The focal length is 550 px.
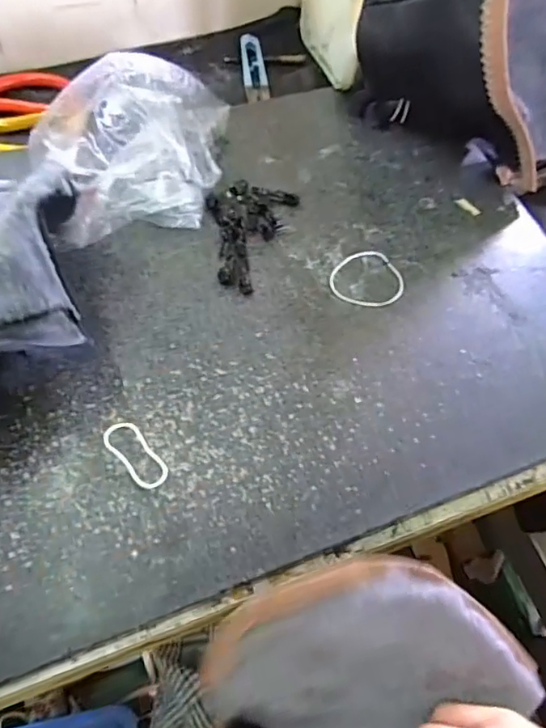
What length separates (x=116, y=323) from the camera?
400 mm

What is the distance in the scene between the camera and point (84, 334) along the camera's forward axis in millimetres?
359

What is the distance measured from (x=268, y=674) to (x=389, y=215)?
0.352 m

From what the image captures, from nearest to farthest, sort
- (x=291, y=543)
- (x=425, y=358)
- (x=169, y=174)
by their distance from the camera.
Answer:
(x=291, y=543) → (x=425, y=358) → (x=169, y=174)

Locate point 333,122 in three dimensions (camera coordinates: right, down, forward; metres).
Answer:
(0.058, -0.227, 0.524)

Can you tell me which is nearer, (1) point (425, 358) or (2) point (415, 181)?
(1) point (425, 358)

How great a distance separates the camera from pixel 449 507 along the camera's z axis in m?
0.353

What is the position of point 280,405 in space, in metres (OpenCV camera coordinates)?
(0.005, 0.028, 0.367)

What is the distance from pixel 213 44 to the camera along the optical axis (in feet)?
1.964

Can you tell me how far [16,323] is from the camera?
341 mm

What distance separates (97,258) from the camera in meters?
0.430

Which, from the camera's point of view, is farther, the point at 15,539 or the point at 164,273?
the point at 164,273

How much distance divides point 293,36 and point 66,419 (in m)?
0.494

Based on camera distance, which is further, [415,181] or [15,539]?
[415,181]

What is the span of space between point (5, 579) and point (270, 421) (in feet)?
0.576

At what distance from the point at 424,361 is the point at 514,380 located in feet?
0.217

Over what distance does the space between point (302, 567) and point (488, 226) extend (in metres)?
0.316

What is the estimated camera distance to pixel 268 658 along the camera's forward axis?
31.7 cm

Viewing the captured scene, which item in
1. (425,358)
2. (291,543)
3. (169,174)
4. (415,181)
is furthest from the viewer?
(415,181)

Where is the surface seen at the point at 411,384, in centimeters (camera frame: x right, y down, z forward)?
(9.6, 1.5, 37.6)

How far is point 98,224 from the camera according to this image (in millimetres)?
426

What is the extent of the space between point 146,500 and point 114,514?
0.78 inches

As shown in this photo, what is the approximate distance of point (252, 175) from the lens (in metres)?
0.477
